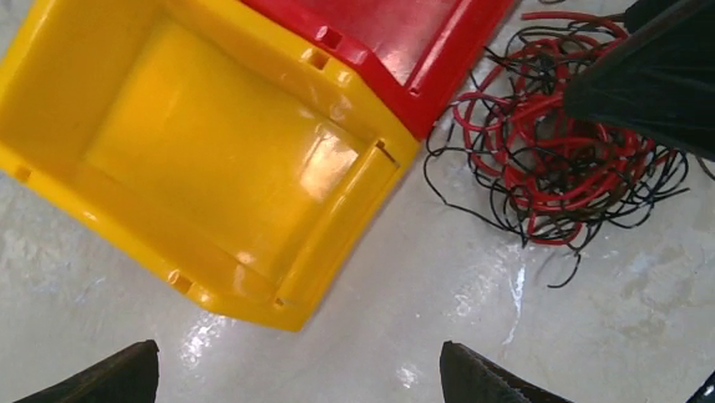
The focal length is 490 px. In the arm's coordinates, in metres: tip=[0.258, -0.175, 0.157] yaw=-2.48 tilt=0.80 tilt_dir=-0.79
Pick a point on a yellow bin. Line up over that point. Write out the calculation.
Yellow bin: at (214, 145)
Where the gripper would land: (334, 300)
Gap right in the picture ≈ -0.071 m
Gap up in the picture ≈ 0.091 m
Picture right, in the arm's axes = (cos(yaw), sin(yaw)) = (cos(-2.48), sin(-2.48)) = (-0.789, -0.614)
Picture up, in the arm's axes = (-sin(yaw), cos(yaw)) = (0.614, -0.789)
Move = gap right · picture right + gap up · picture up = -0.071 · (-0.789, -0.614) + 0.091 · (0.614, -0.789) = (0.112, -0.028) m
Target = tip + move = (0.258, -0.175) + (0.112, -0.028) = (0.370, -0.203) m
Length of the move = √(0.112² + (-0.028)²) = 0.115 m
Lined up to begin with (within 0.02 m)? 0.115 ≥ 0.02, so no
